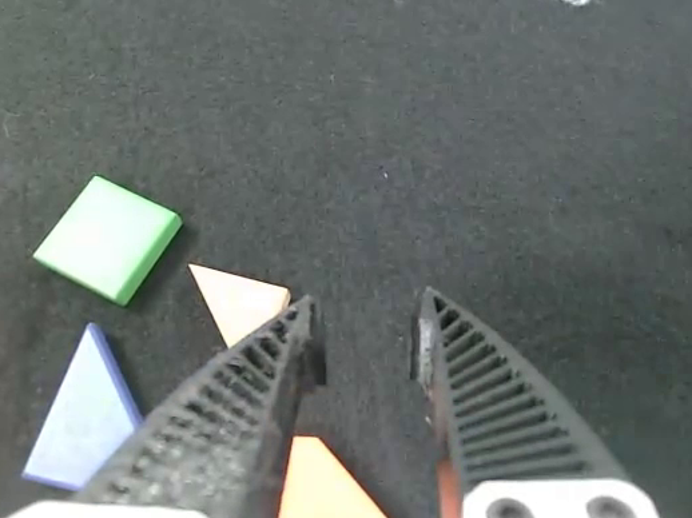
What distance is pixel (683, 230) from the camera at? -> The camera is 20.2 cm from pixel (683, 230).
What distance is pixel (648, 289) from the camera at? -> The camera is 19.5 cm from pixel (648, 289).
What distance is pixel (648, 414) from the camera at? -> The camera is 18.0 cm from pixel (648, 414).
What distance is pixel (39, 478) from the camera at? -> The camera is 18.0 cm from pixel (39, 478).
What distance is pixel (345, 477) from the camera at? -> The camera is 17.8 cm from pixel (345, 477).
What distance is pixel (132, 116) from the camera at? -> The camera is 23.8 cm from pixel (132, 116).
